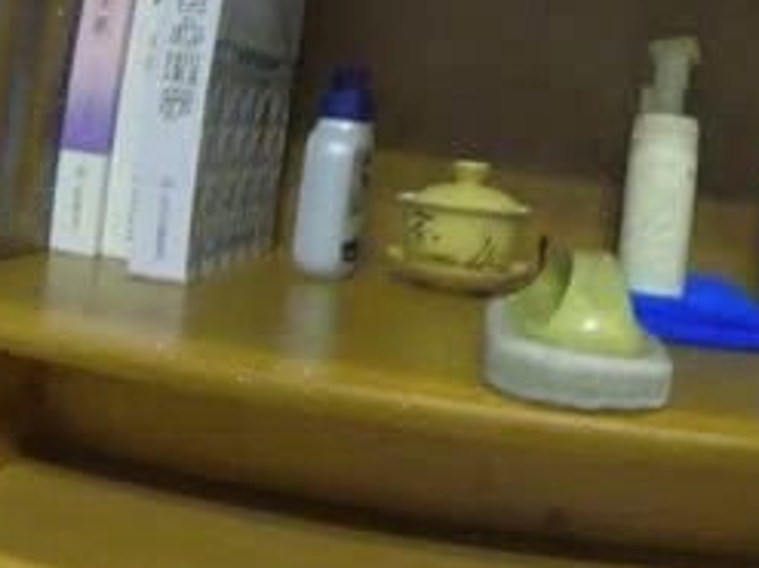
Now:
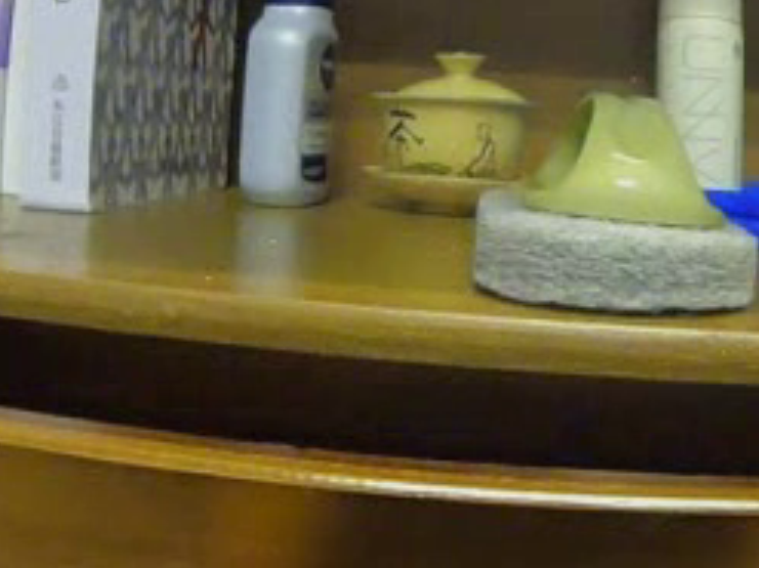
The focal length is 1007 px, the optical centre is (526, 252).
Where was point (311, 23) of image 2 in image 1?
[356, 136]
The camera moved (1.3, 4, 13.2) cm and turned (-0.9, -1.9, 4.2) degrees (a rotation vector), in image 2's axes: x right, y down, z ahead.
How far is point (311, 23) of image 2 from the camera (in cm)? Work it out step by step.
Same point in image 1: (356, 136)
Lens distortion: too large to triangulate
Estimated depth ≈ 43.8 cm
